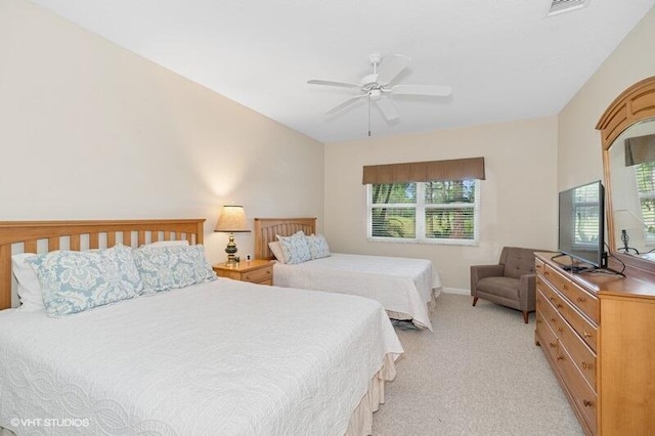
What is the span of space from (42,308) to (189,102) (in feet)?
7.31

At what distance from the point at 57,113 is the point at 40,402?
1.94 m

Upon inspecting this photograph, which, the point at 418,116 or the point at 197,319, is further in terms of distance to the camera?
the point at 418,116

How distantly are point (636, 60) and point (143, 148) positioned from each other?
4.06 meters

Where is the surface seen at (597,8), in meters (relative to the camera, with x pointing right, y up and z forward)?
(1.84, 1.43, 2.08)

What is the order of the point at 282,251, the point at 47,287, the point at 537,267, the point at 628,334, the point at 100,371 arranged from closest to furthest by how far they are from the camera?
the point at 100,371 < the point at 628,334 < the point at 47,287 < the point at 537,267 < the point at 282,251

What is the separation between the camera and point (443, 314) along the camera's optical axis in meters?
3.93

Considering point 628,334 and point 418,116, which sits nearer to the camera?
point 628,334

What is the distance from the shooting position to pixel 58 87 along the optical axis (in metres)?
2.23

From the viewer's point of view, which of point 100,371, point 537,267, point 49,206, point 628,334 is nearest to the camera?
point 100,371

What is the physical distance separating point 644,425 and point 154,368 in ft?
7.52

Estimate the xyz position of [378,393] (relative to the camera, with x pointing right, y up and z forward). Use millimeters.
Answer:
(336, -1164, 2023)

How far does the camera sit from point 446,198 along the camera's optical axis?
5.03 m

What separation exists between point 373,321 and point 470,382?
1098 millimetres

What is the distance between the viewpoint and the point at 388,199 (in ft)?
18.0

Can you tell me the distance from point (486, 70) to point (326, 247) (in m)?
3.01

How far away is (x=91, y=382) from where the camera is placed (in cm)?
117

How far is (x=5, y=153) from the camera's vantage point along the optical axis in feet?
6.47

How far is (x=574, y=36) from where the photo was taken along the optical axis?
239 centimetres

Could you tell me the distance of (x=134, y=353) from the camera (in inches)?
51.8

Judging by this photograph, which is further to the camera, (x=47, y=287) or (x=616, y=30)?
(x=616, y=30)

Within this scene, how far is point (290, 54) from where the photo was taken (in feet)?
8.74

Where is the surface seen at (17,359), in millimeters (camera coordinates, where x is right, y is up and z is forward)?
(-1457, -667, 1436)
